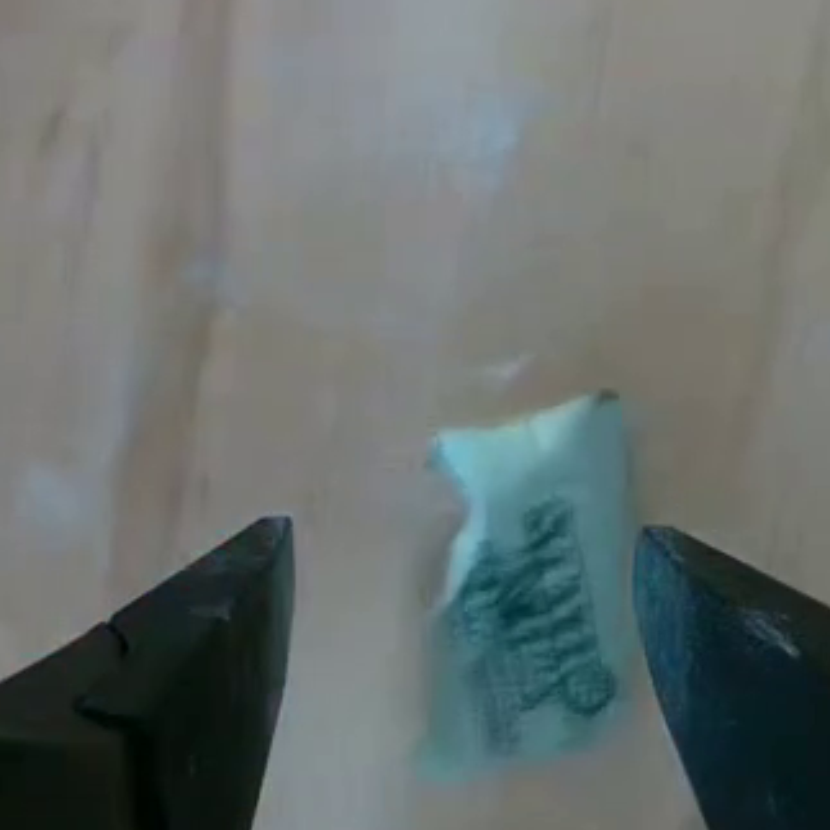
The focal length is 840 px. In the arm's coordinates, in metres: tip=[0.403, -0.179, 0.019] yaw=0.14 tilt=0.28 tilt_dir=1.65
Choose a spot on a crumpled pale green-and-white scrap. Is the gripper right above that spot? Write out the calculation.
Crumpled pale green-and-white scrap: pixel (530, 615)
Spot straight below the gripper: (470, 549)
Gap right in the image ≈ 0.009 m
Gap up in the image ≈ -0.010 m
Image right, in the arm's axes = (cos(yaw), sin(yaw)) = (cos(0.14), sin(0.14)) = (0.990, 0.140)
Image up, in the arm's axes = (-sin(yaw), cos(yaw)) = (-0.140, 0.990)
Move = gap right × image right + gap up × image up = 0.009 × (0.990, 0.140) + (-0.010) × (-0.140, 0.990) = (0.010, -0.009) m
New position = tip + move = (0.403, -0.179) + (0.010, -0.009) = (0.413, -0.188) m
Distance to move = √(0.010² + (-0.009)²) = 0.013 m
Lined up (within 0.02 m)? 0.013 < 0.02, so yes
